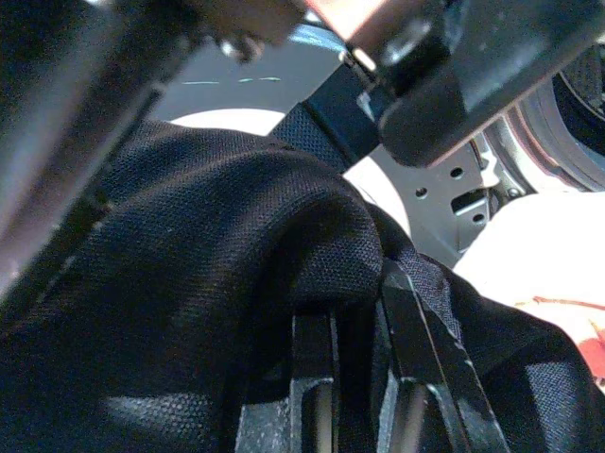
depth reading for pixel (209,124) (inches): 10.3
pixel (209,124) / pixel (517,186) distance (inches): 10.1
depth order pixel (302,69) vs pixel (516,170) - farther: pixel (516,170)
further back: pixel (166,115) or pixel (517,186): pixel (517,186)
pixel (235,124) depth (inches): 10.3
